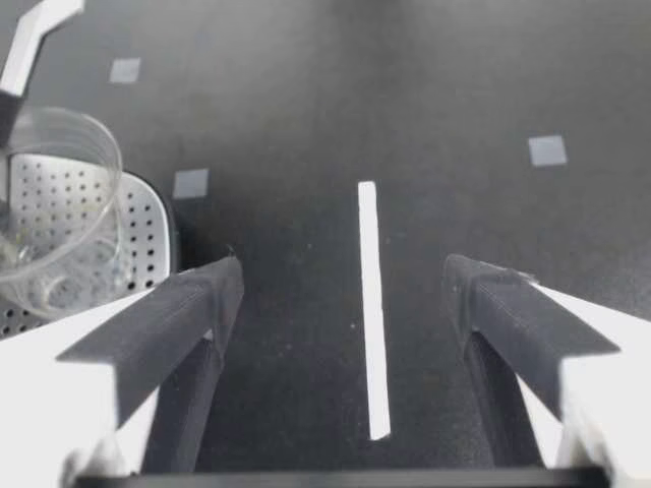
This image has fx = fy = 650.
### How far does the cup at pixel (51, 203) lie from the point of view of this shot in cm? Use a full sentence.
The cup at pixel (51, 203) is at a depth of 35.5 cm.

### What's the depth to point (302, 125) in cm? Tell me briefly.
The camera's distance to point (302, 125) comes out to 39.3 cm.

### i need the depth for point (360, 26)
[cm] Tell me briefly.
Looking through the camera, point (360, 26) is about 42.1 cm away.

